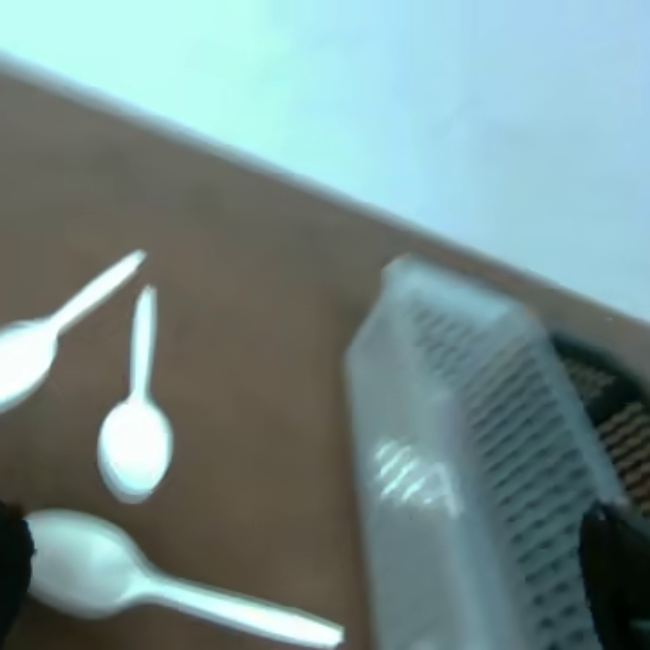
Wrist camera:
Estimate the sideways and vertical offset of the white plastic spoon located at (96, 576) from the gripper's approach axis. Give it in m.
0.090 left, 0.144 down

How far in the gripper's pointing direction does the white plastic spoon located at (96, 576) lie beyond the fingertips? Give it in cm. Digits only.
11.5

